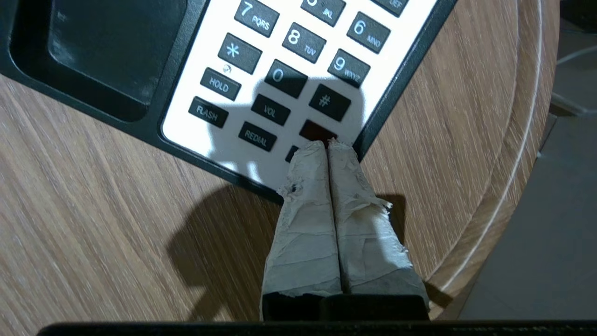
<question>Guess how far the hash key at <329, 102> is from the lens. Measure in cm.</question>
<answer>Roughly 11.8 centimeters.</answer>
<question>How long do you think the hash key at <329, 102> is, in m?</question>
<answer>Roughly 0.014 meters.</answer>
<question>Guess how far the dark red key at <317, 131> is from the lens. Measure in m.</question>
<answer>Roughly 0.123 meters.</answer>
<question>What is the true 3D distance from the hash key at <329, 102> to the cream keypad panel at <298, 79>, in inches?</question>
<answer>Roughly 0.6 inches.</answer>
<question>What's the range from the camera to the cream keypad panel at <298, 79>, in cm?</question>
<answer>Roughly 11.7 centimeters.</answer>
